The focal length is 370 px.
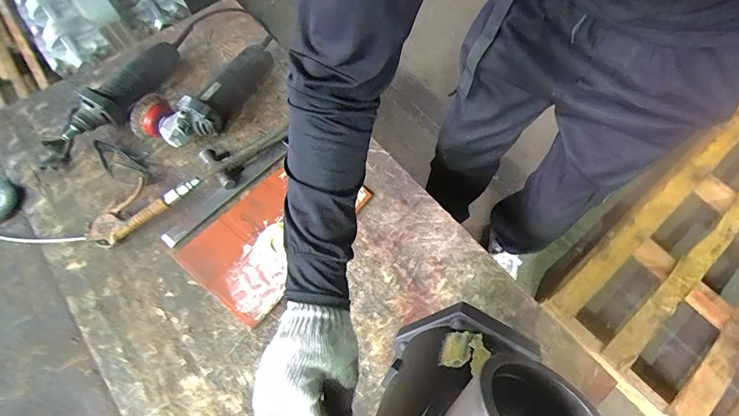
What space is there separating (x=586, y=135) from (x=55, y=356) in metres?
0.889

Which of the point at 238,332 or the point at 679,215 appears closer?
the point at 238,332

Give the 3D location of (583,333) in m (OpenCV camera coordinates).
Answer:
(0.563, 0.329, 0.963)

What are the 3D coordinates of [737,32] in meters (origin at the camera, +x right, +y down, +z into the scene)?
(0.417, -0.199, 0.415)

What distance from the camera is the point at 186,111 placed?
645 millimetres

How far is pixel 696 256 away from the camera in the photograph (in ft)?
3.376

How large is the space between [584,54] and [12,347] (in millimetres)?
947

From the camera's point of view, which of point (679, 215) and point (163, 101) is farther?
point (679, 215)

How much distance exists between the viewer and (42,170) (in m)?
0.703

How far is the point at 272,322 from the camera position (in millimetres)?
572

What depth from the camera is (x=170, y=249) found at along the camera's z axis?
2.025ft

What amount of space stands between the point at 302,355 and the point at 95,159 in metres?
0.655

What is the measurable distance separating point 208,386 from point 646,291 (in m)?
1.216

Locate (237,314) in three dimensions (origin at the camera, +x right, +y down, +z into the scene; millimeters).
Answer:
(-205, 165, 569)

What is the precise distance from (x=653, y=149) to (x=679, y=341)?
80.3 cm

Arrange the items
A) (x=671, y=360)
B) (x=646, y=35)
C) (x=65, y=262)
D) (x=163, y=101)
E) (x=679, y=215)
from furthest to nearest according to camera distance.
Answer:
(x=679, y=215), (x=671, y=360), (x=163, y=101), (x=65, y=262), (x=646, y=35)

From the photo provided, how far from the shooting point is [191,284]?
0.591m

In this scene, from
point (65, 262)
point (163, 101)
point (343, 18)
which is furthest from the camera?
point (163, 101)

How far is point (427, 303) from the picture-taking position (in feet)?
1.909

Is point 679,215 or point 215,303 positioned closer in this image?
point 215,303

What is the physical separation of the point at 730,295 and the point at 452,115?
1052mm

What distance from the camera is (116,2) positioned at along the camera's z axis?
1.042 m

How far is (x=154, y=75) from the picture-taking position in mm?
720
